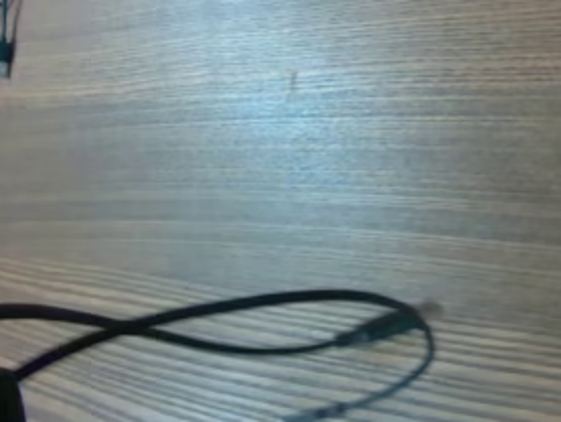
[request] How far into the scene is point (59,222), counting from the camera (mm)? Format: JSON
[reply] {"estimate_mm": 509}
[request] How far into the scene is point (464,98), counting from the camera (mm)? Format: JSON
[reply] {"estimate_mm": 339}
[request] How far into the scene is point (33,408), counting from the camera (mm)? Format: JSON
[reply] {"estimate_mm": 540}
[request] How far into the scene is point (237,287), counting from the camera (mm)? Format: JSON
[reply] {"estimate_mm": 426}
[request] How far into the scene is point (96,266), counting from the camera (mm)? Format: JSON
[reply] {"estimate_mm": 493}
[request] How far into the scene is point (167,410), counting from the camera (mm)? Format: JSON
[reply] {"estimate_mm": 466}
